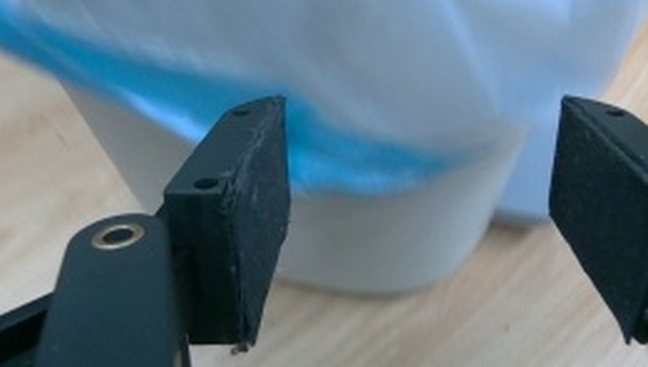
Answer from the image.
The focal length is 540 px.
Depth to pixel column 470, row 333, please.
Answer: 23.8 centimeters.
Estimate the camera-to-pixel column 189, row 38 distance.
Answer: 12.5 centimeters.
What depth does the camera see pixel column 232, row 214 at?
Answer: 8.0 centimeters.
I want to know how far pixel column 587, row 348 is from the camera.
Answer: 23.0 centimeters.
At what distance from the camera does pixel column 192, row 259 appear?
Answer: 8.2 centimeters.
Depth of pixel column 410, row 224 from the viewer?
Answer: 19.9 centimeters.
